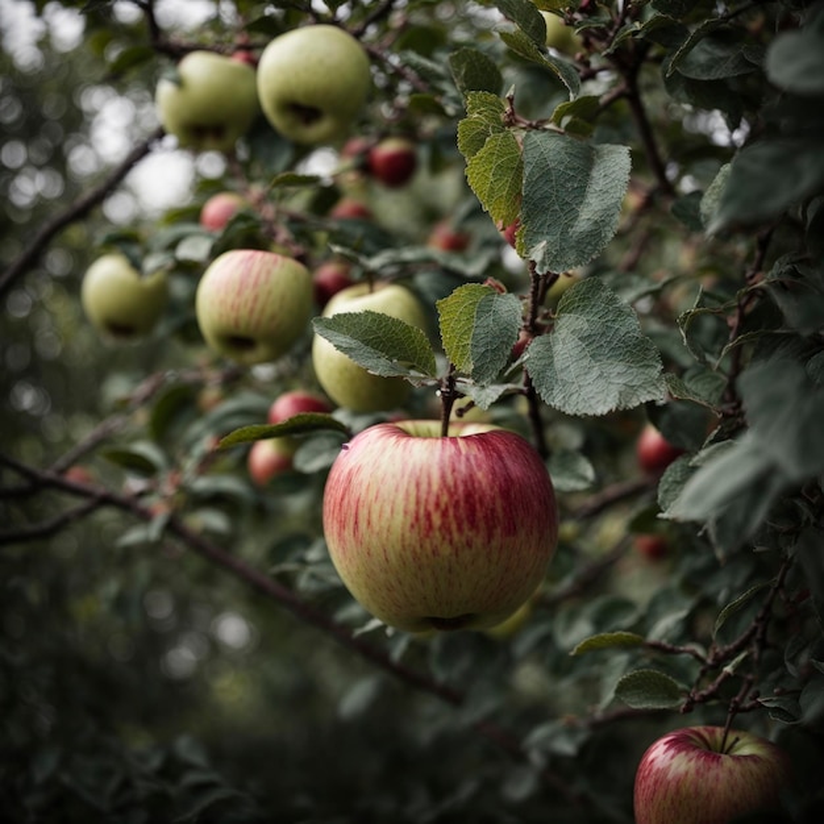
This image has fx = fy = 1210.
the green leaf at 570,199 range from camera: 41.5 centimetres
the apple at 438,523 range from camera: 40.6 centimetres
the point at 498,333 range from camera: 41.3 centimetres
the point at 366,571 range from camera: 42.0 centimetres
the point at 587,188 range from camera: 41.8 centimetres
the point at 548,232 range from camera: 41.1 centimetres
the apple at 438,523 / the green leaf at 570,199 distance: 12.0 centimetres
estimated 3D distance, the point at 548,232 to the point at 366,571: 13.2 centimetres
